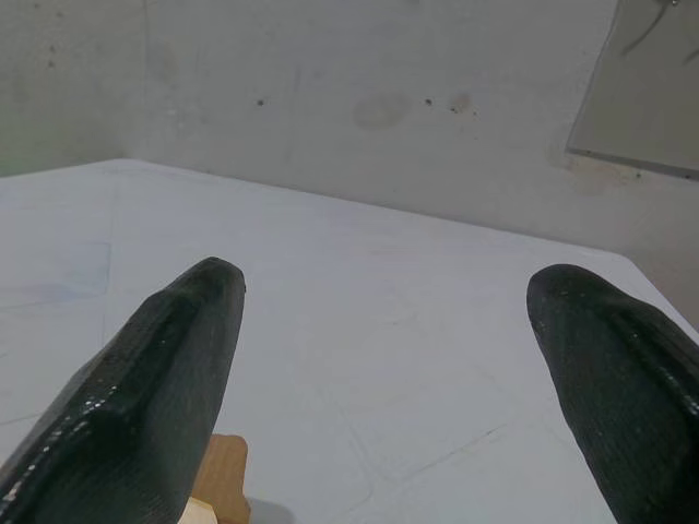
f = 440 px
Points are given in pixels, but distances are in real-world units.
The straight-line distance between point (333, 409) and point (587, 153) is 55.2 centimeters.
In terms of distance to the camera, between point (79, 322) and point (587, 153) the larger belongs to point (587, 153).
Of point (333, 409) and point (564, 142), the more remote from the camera is point (564, 142).
The z-distance from the camera to point (626, 430) is 7.0 centimeters.
Between point (679, 416) and point (481, 378), the one more in the foreground is point (679, 416).
